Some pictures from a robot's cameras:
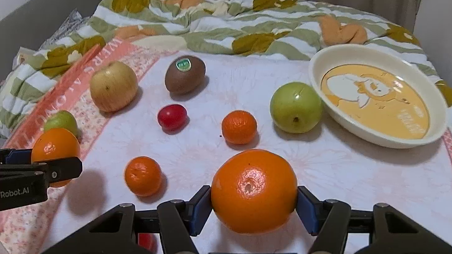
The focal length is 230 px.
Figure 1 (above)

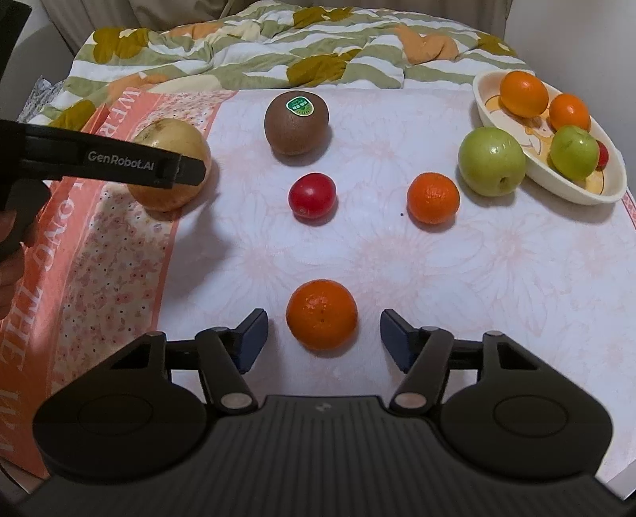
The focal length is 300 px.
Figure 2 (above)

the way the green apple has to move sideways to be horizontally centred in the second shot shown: left.
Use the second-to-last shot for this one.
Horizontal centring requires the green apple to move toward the left.
